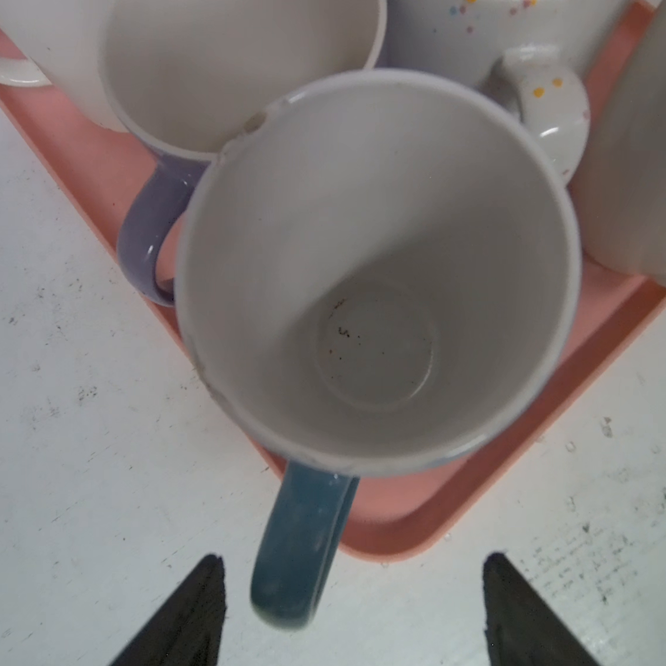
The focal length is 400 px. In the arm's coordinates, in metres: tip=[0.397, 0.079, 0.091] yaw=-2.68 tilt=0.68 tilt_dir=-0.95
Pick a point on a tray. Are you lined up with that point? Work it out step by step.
Tray: pixel (99, 165)
Where the gripper would land if it went straight down: (374, 512)
Offset right in the picture ≈ -0.141 m
Offset up in the picture ≈ 0.163 m
Picture right, in the arm's axes = (cos(yaw), sin(yaw)) = (cos(-2.68), sin(-2.68)) = (-0.895, -0.445)
Picture up, in the arm's axes = (-sin(yaw), cos(yaw)) = (0.445, -0.895)
Move = offset right × picture right + offset up × picture up = -0.141 × (-0.895, -0.445) + 0.163 × (0.445, -0.895) = (0.199, -0.083) m
Goal = tip + move = (0.397, 0.079) + (0.199, -0.083) = (0.596, -0.004) m
Length of the move = √(0.199² + (-0.083)²) = 0.216 m
Lined up (within 0.02 m)? 0.216 ≥ 0.02, so no
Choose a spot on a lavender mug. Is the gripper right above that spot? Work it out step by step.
Lavender mug: pixel (197, 62)
Where the gripper would land if it went straight down: (374, 512)
Offset right in the picture ≈ -0.057 m
Offset up in the picture ≈ 0.156 m
Picture right, in the arm's axes = (cos(yaw), sin(yaw)) = (cos(-2.68), sin(-2.68)) = (-0.895, -0.445)
Picture up, in the arm's axes = (-sin(yaw), cos(yaw)) = (0.445, -0.895)
Move = offset right × picture right + offset up × picture up = -0.057 × (-0.895, -0.445) + 0.156 × (0.445, -0.895) = (0.120, -0.114) m
Goal = tip + move = (0.397, 0.079) + (0.120, -0.114) = (0.517, -0.035) m
Length of the move = √(0.120² + (-0.114)²) = 0.166 m
Lined up (within 0.02 m)? 0.166 ≥ 0.02, so no
